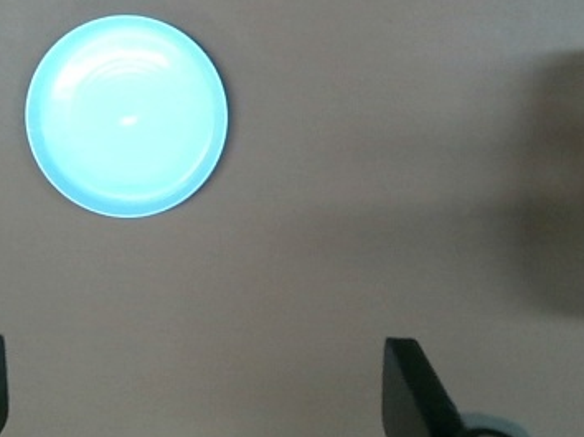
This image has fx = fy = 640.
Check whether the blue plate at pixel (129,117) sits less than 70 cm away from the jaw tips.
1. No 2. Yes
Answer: 2
